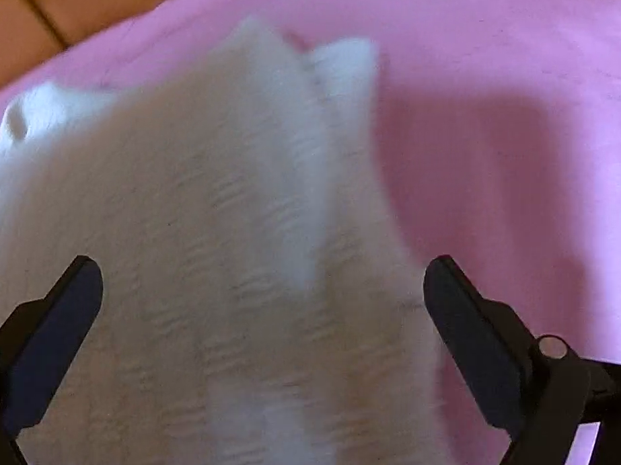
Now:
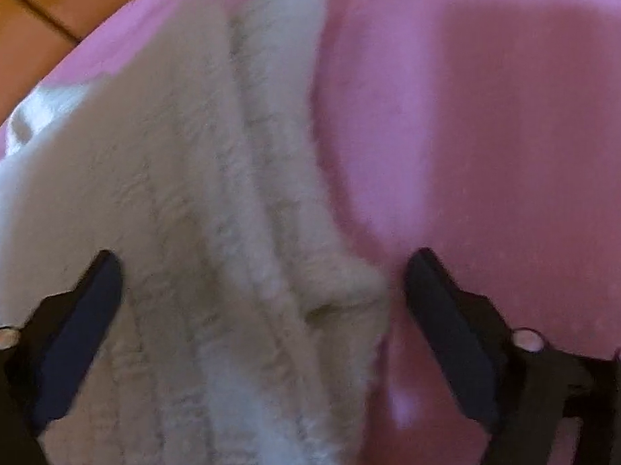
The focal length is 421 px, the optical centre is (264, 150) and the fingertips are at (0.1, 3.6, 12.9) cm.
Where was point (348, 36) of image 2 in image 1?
[388, 94]
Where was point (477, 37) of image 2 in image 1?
[493, 116]
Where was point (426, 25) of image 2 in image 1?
[453, 100]
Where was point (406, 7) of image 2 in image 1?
[435, 81]
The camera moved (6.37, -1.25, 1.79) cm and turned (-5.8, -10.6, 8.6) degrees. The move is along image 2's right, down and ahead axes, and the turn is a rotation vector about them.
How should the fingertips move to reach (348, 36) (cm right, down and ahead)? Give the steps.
Match in image 1: (388, 94)
Lens distortion: small
With the camera's turn undone = (388, 94) rotated by (5.8, 10.6, -8.6) degrees = (468, 18)
Parallax in x = 468 − 348 = 120 px
Pixels from centre = 468 − 264 = 204 px
Depth = (focal length × move right − pixels from centre × move ahead) / parallax = (421 × 6.37 − 204 × 1.79) / 120 = (2681.77 − 365.16) / 120 = 2316.61 / 120 = 19.3 cm
Right of the camera ≈ 4.0 cm
Down from the camera ≈ -5.5 cm
Offset = (right, down, depth) − fingertips = (4.0, -5.5, 19.3) − (0.1, 3.6, 12.9) = (3.9, -9.1, 6.4) cm
Would the fingertips close on that exact spot? no
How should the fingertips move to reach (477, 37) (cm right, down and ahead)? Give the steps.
Match in image 1: (493, 116)
Lens distortion: too large to triangulate
Depth ≈ 14.6 cm
Right of the camera ≈ 8.3 cm
Down from the camera ≈ -4.4 cm
Offset = (right, down, depth) − fingertips = (8.3, -4.4, 14.6) − (0.1, 3.6, 12.9) = (8.2, -8.0, 1.7) cm
Would the fingertips close on that exact spot? no
